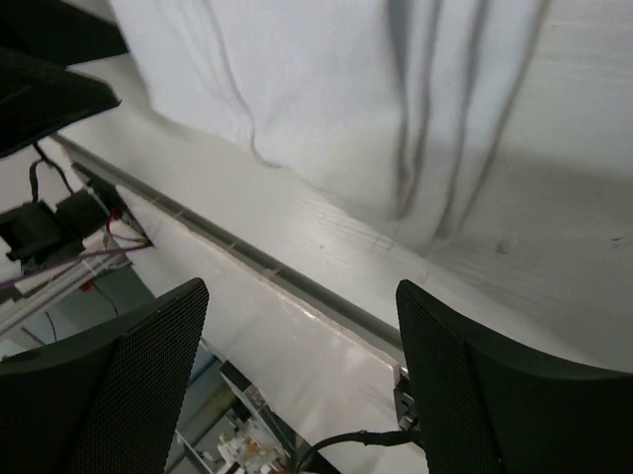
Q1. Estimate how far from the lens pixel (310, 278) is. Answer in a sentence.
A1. The z-distance from the camera to pixel (310, 278) is 27.0 cm.

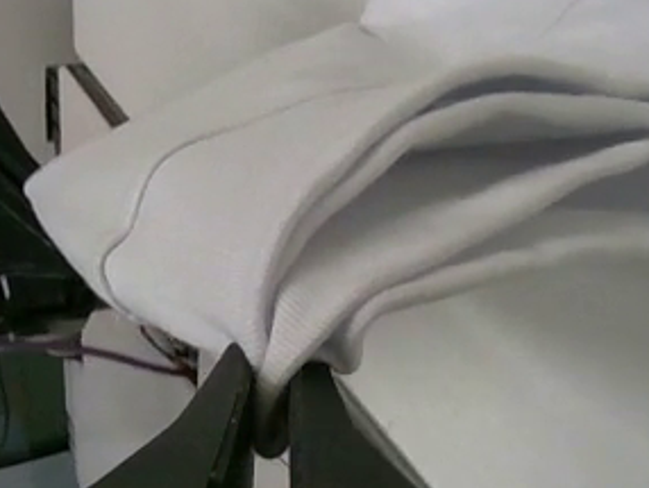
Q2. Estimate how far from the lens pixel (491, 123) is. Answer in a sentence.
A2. The z-distance from the camera to pixel (491, 123) is 16.5 cm.

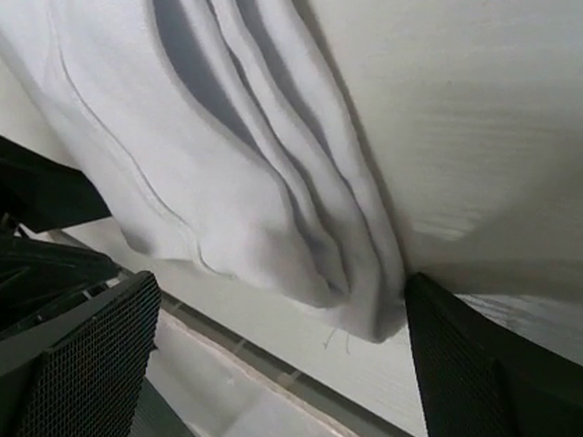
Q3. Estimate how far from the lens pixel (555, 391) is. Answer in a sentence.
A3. The z-distance from the camera to pixel (555, 391) is 6.9 cm.

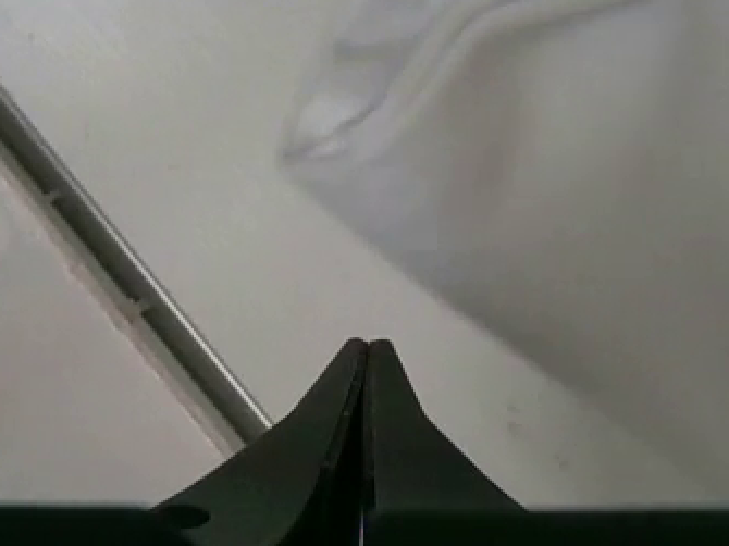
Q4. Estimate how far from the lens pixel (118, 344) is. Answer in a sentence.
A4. The z-distance from the camera to pixel (118, 344) is 35.5 cm.

